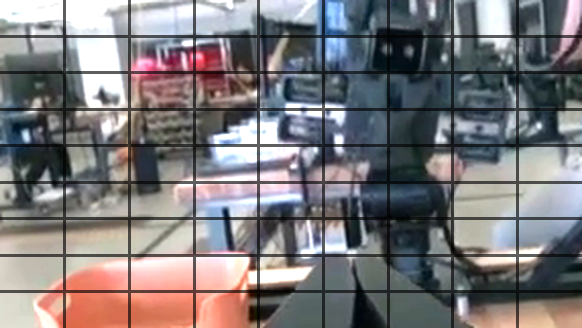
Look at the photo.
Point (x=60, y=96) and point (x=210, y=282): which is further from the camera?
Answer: Point (x=60, y=96)
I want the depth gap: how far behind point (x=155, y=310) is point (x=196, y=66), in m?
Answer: 4.35 meters
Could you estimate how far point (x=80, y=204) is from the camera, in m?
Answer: 5.36 meters
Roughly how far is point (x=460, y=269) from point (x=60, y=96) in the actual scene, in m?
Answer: 4.81 meters
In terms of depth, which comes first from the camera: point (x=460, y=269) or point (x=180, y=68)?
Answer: Point (x=460, y=269)
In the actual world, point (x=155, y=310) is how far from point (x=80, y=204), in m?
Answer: 4.89 meters
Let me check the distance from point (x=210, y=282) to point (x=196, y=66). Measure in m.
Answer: 4.50 meters
